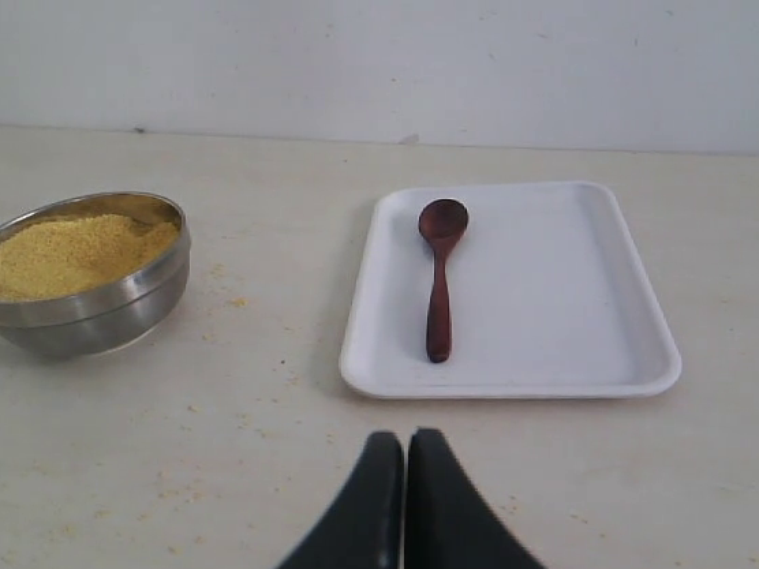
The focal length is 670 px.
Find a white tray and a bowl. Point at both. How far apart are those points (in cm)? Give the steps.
White tray: pixel (556, 313), depth ≈ 44.3 cm
Bowl: pixel (92, 321), depth ≈ 40.0 cm
Offset in the image plane ≈ 28.4 cm
Depth offset = 44.3 − 40.0 = 4.3 cm
Total distance = √(offset in the image plane² + depth offset²) = √(28.4² + 4.3²) = 28.7 cm
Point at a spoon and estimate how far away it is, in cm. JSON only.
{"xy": [444, 219], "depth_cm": 52.8}
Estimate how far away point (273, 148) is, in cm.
71.2
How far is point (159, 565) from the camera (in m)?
0.310
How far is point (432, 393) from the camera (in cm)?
37.9
